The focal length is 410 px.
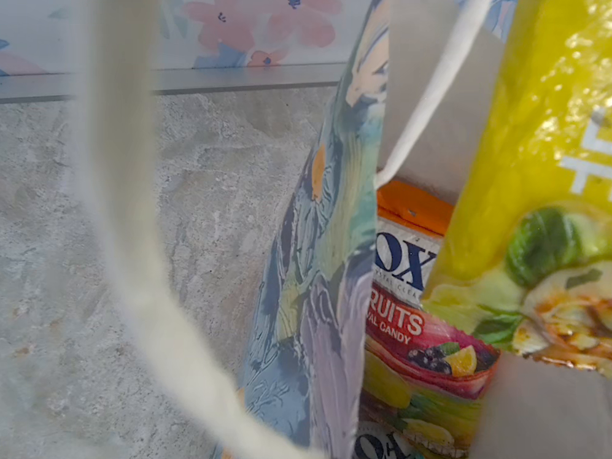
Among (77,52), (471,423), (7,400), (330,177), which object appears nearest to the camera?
(330,177)

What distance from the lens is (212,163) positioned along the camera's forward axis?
390 mm

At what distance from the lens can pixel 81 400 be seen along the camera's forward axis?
31.5cm

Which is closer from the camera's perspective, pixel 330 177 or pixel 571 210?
pixel 571 210

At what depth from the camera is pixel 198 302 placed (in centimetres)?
34.9

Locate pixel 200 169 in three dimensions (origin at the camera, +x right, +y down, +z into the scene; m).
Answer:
(-0.092, -0.049, 0.387)

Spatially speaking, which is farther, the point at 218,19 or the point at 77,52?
the point at 218,19

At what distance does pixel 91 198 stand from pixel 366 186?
319 mm

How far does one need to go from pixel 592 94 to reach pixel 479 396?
0.174 metres

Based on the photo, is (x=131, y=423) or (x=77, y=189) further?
(x=77, y=189)

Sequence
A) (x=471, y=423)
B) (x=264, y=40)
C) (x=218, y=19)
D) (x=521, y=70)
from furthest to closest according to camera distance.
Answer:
(x=264, y=40) > (x=218, y=19) > (x=471, y=423) > (x=521, y=70)

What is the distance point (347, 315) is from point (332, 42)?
1.321 feet

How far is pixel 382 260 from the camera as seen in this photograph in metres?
0.215

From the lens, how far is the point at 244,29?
16.08 inches

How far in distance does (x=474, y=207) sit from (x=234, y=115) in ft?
1.112

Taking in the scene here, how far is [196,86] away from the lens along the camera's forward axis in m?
0.424

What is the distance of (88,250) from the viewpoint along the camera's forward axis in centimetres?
35.1

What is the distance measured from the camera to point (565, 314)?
9.8cm

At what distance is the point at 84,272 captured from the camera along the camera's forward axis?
0.346 m

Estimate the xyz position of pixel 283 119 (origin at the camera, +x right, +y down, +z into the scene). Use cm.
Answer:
(-1.9, -10.0, 41.6)

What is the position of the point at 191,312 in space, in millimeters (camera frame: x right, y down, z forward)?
(-91, 64, 347)

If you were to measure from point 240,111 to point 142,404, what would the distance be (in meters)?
0.252

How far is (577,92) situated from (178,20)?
14.88 inches
